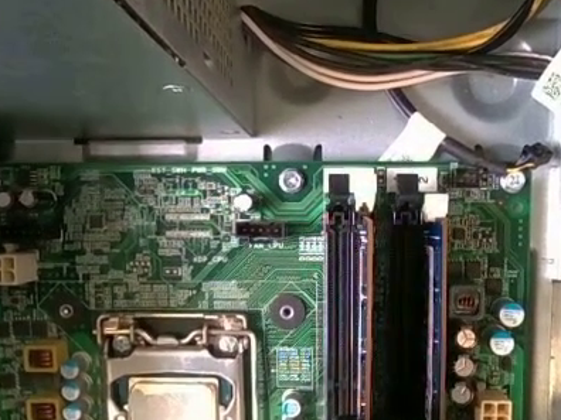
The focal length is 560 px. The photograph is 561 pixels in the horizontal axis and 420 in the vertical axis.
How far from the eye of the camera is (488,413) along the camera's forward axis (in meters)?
0.168

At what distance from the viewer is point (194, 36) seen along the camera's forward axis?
0.372 feet

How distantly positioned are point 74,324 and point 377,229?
0.107 m

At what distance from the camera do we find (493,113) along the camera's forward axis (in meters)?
0.190

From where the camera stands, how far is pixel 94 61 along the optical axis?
0.330ft

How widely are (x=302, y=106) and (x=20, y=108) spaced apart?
3.42 inches

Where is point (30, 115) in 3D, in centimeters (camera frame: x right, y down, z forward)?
(-6.6, -2.5, 15.5)

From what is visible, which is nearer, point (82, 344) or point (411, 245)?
point (411, 245)

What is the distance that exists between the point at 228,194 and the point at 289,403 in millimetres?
73

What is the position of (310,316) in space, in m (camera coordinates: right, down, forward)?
(0.010, 0.035, 0.184)

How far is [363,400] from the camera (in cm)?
15.7

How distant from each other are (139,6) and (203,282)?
11.8 cm

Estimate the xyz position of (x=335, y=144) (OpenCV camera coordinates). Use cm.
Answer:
(1.9, -2.2, 19.2)

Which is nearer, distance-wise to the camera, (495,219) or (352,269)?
(352,269)

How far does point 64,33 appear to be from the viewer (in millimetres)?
85

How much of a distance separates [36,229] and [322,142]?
10.0cm

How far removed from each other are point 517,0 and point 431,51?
3.7cm

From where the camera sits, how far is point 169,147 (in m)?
0.194

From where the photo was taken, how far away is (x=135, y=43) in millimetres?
90

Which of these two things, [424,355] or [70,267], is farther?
[70,267]

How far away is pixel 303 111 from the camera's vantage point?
19.4 cm
